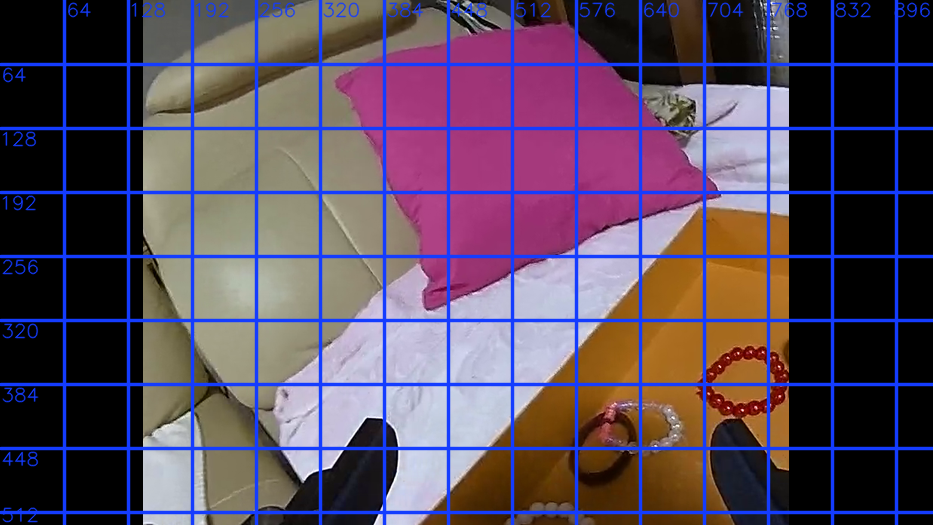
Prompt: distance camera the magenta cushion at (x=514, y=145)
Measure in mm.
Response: 520 mm

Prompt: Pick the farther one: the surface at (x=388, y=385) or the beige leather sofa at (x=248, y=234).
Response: The beige leather sofa at (x=248, y=234)

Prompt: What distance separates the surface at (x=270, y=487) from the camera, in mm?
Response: 395 mm

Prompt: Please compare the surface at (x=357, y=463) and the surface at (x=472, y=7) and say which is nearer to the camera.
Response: The surface at (x=357, y=463)

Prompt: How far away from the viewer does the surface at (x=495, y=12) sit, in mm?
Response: 1009 mm

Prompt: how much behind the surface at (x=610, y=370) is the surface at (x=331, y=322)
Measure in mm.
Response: 231 mm

